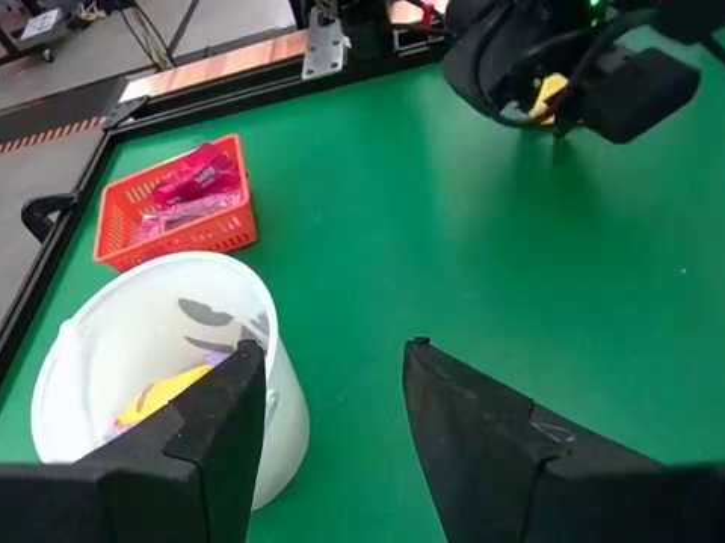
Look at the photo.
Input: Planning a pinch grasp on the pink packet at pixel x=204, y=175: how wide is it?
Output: Approximately 4.3 centimeters
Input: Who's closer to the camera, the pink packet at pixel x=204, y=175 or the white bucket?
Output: The white bucket
